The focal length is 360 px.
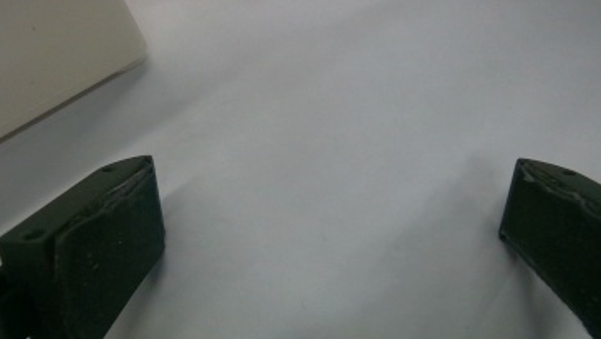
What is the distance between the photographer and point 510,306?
89 millimetres

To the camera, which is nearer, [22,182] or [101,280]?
[101,280]

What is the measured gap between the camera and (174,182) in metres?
0.103

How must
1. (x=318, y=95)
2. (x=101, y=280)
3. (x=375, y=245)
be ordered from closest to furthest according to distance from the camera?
1. (x=101, y=280)
2. (x=375, y=245)
3. (x=318, y=95)

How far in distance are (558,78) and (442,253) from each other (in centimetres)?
7.7

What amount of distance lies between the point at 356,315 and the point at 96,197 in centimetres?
6.4

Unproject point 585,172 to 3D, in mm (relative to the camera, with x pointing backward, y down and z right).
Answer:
(-104, 1, 84)

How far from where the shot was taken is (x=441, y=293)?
91 millimetres

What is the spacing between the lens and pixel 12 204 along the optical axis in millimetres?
100

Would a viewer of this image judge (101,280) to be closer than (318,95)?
Yes

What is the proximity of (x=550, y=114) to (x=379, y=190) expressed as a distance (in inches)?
2.51

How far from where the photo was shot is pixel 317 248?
0.313 ft

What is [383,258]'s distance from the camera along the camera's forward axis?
0.309 feet

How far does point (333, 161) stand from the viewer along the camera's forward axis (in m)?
0.106

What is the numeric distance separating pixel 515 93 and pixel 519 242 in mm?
59

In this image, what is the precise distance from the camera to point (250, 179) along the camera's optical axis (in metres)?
0.104

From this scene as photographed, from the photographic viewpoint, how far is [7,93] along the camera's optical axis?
0.330 feet

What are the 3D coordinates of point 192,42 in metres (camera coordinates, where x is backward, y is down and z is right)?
(-0.125, -0.044, -0.037)

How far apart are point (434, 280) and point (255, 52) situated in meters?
0.091

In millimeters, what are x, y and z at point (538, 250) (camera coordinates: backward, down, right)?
(-74, 17, 50)

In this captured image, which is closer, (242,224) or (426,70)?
(242,224)

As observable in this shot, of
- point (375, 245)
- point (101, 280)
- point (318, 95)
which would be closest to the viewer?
point (101, 280)

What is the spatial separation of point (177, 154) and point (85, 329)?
0.185 ft
